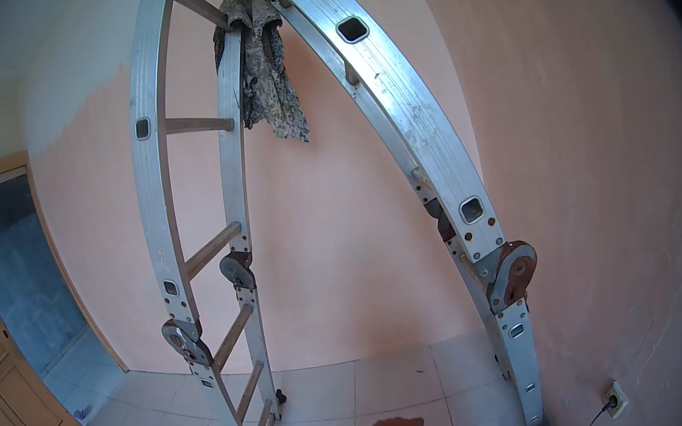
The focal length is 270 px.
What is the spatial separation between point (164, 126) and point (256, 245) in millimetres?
756

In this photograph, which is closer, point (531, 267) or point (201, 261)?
point (531, 267)

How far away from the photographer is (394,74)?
0.28 metres

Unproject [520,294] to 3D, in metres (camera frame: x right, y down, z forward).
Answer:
(0.301, 0.127, 0.358)

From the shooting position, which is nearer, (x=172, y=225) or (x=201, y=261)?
(x=172, y=225)

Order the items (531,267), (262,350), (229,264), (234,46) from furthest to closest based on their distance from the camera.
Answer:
(262,350) > (229,264) > (234,46) > (531,267)

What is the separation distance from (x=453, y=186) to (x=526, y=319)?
29.6 centimetres

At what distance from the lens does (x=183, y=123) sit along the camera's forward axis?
383mm

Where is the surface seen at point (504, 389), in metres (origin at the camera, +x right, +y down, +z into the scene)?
(0.695, 0.704, 0.780)

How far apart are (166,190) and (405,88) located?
357mm

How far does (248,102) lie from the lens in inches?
24.12

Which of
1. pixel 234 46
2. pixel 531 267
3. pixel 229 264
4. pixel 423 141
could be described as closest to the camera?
pixel 423 141

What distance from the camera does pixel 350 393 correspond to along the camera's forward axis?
103.2cm

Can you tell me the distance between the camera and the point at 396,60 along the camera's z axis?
0.28 metres

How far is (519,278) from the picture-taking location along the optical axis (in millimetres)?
350

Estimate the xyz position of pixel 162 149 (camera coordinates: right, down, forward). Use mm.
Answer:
(-260, -100, 327)

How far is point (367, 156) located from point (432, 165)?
0.67 m

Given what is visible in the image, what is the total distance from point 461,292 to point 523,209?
550 mm

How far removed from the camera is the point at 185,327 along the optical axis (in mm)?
407

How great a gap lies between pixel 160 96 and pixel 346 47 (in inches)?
10.54

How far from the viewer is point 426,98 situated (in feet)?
0.95

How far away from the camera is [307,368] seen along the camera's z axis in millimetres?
1233
